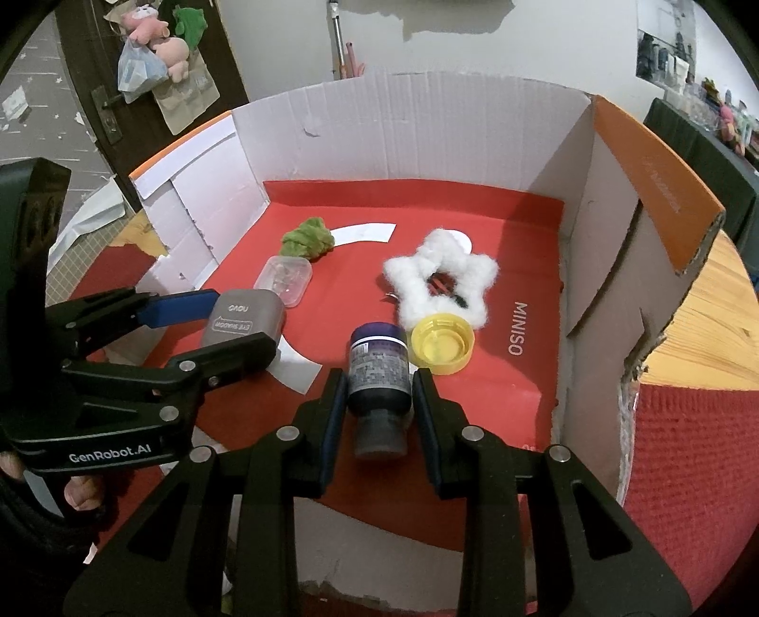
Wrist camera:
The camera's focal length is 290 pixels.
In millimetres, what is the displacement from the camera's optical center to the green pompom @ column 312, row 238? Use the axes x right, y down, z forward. [-43, -42, 187]
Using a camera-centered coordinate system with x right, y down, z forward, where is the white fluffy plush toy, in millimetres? [53, -16, 156]
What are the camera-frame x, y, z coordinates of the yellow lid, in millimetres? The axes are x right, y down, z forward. [33, 17, 141]
